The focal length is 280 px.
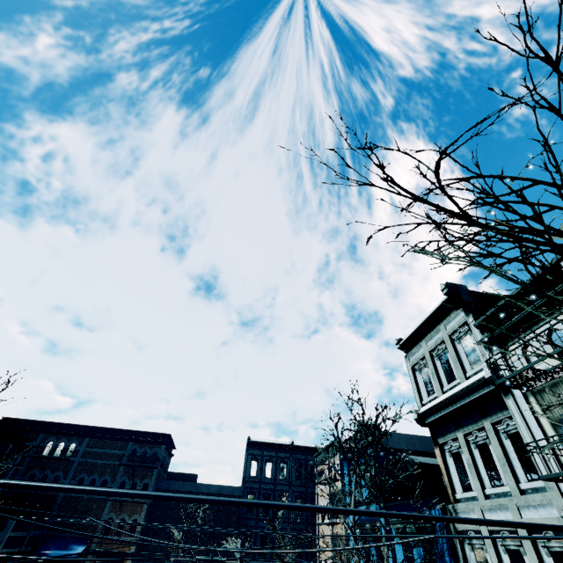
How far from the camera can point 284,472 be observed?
3078cm

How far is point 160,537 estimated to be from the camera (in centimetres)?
2502

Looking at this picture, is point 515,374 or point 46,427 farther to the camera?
point 46,427

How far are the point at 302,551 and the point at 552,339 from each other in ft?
32.6

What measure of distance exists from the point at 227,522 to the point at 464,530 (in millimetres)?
23760

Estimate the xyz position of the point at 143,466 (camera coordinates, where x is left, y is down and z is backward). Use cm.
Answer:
(1249, 1681, -2555)

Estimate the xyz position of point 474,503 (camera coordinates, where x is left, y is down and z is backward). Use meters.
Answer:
(-7.07, 8.14, -10.31)

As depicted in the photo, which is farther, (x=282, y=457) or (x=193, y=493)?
(x=282, y=457)

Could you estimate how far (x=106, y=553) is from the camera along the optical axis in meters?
22.1

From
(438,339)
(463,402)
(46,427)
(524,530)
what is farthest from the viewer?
(46,427)

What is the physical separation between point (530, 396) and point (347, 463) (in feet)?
51.5

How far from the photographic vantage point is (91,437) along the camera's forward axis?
26.8 meters

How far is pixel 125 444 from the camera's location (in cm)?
2695

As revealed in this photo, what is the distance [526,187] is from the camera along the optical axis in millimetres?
3174

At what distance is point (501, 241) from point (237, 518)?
1299 inches

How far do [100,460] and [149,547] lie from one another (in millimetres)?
8516

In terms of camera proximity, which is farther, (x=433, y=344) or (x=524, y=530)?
(x=433, y=344)

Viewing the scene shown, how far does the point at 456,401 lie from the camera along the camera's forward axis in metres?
11.8

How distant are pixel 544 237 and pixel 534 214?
1.09m

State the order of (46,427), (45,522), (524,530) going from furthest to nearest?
(46,427)
(45,522)
(524,530)

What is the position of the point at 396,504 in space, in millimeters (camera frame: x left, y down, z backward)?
(-5964, 11586, -14625)

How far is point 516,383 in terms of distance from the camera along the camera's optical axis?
29.4ft

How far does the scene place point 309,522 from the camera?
92.5ft
